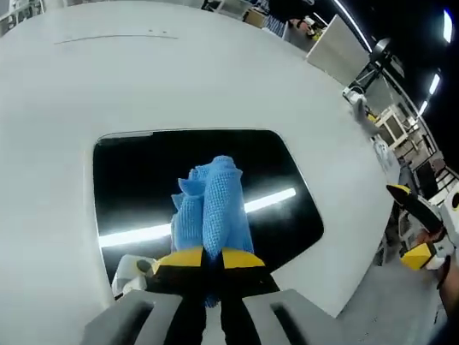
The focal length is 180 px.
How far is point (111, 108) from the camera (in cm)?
17.3
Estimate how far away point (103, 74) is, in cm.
19.7
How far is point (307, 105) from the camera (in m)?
0.374
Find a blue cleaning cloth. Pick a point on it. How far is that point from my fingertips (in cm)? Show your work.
Where the fingertips would meet: pixel (204, 245), depth ~ 12.4 cm
Blue cleaning cloth: pixel (209, 220), depth ~ 11.9 cm
Forward = object depth - fingertip depth = 11.9 - 12.4 = -0.5 cm
Right of the fingertips ~ 0.4 cm
Down from the fingertips ~ -2.0 cm
Total distance = sqrt(forward**2 + right**2 + down**2) = sqrt((-0.5)**2 + 0.4**2 + (-2.0)**2) = 2.1 cm
